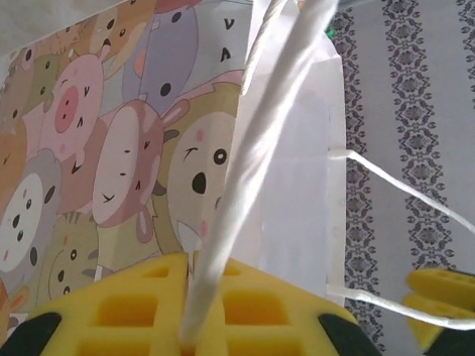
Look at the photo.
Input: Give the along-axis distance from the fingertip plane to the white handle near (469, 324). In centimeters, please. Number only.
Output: 12.4
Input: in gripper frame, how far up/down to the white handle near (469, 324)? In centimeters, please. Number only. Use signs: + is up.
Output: -18.1
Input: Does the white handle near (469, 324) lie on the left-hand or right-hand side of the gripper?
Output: right
